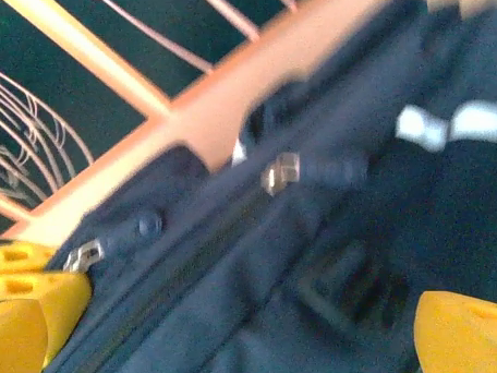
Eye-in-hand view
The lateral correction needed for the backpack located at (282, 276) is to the right.
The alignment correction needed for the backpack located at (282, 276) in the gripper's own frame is 3 cm to the right and 5 cm down.
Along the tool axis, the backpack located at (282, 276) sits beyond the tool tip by 7 cm.
